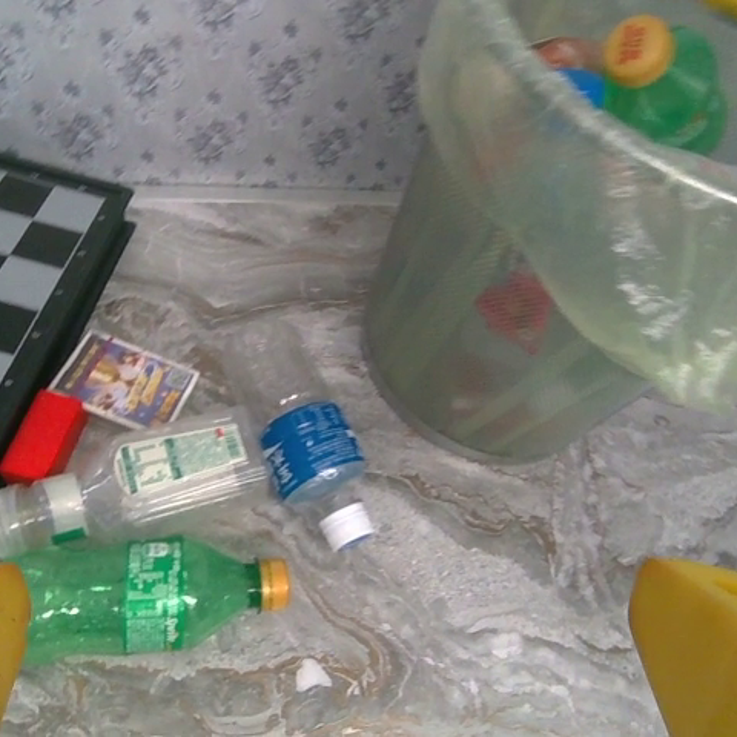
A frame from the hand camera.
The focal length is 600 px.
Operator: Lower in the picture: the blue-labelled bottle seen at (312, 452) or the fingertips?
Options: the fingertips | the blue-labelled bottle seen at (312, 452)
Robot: the fingertips
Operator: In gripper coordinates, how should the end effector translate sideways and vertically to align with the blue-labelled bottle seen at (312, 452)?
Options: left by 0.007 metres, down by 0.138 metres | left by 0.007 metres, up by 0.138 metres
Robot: left by 0.007 metres, down by 0.138 metres
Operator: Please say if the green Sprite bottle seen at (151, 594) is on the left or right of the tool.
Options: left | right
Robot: left
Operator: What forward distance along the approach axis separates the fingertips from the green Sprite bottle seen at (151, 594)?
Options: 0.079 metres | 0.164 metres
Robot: 0.164 metres
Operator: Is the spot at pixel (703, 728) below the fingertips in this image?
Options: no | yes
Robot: yes
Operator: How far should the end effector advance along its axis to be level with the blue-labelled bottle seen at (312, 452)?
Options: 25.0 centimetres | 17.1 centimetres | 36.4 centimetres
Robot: 25.0 centimetres
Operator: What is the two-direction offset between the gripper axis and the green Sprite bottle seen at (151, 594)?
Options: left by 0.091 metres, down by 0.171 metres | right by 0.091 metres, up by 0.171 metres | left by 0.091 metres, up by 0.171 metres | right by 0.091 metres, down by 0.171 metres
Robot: left by 0.091 metres, down by 0.171 metres
